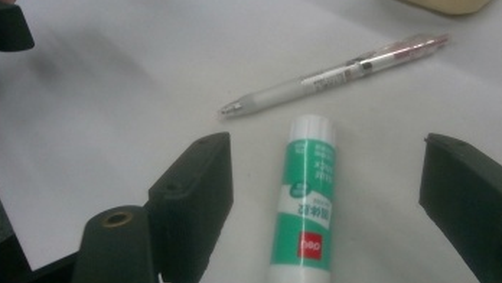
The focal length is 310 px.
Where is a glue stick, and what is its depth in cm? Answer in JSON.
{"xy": [299, 270], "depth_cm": 11.8}
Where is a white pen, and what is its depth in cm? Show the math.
Position in the image: (407, 49)
Edges: (220, 114), (447, 36)
Apparent span = √((447 − 220)² + (114 − 36)²) = 240 px
Physical span ≈ 14.7 cm
Distance = focal length × physical span / apparent span = 310 × 14.7 / 240 = 19.0 cm
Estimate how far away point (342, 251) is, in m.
0.144
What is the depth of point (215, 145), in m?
0.090
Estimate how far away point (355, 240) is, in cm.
14.6
